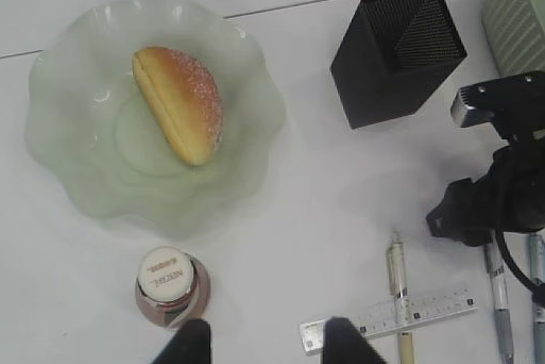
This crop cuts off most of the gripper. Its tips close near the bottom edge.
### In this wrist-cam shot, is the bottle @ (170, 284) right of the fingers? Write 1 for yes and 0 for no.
0

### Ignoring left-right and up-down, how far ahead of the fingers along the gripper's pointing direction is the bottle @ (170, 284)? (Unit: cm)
17.1

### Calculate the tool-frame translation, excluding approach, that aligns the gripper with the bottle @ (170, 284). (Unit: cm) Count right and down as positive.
-5.5, 7.4

